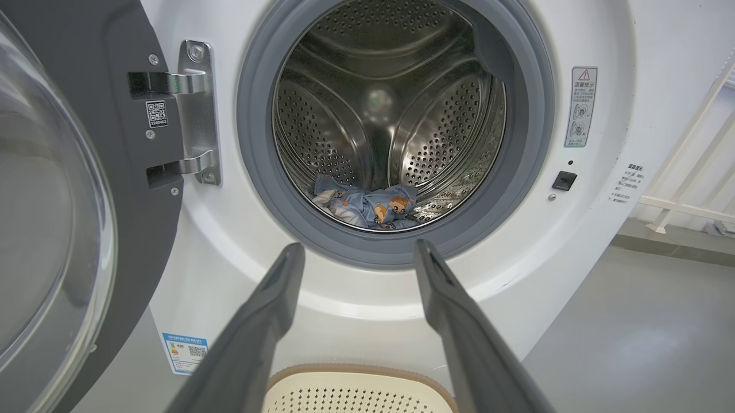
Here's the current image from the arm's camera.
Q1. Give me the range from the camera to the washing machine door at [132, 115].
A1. About 17.9 cm.

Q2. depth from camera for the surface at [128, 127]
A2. About 17.9 cm.

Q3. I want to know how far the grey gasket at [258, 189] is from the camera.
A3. About 28.6 cm.

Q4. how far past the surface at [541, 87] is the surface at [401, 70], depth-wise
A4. About 20.6 cm.

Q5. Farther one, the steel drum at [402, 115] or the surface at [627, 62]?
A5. The steel drum at [402, 115].

